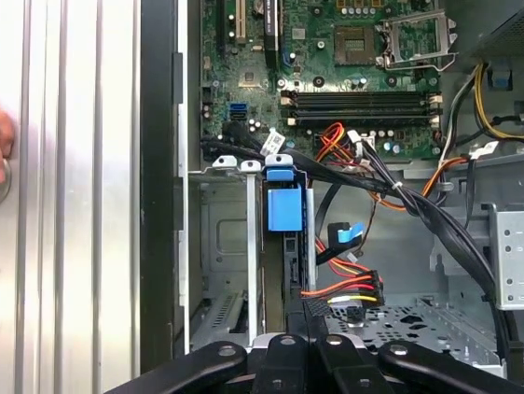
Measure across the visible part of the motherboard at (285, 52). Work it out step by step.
Real size: about 23.4 cm
Edges: (202, 52), (430, 52)
Size in the image = 430 - 202 = 228 px
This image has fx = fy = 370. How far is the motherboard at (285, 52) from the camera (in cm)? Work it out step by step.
Distance = focal length * real size / size in the image = 370 * 23.4 / 228 = 38.0 cm
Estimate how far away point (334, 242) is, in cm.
20.9
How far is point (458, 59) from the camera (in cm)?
35.9
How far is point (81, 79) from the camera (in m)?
0.396
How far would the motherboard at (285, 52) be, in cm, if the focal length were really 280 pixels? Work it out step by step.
Distance = focal length * real size / size in the image = 280 * 23.4 / 228 = 28.7 cm
